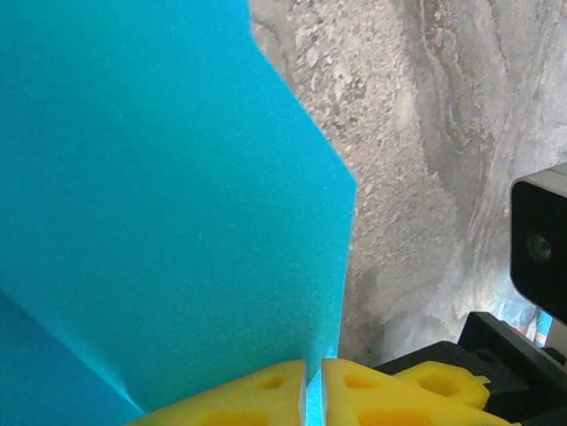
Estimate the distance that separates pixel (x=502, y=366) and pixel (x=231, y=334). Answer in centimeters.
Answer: 11.2
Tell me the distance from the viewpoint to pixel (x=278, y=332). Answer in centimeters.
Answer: 8.4
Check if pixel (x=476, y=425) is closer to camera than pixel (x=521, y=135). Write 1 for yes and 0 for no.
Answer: 1
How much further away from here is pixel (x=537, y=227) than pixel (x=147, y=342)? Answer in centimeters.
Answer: 6.1
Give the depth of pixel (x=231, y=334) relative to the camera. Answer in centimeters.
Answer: 7.7
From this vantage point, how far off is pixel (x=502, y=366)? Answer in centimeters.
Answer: 14.7
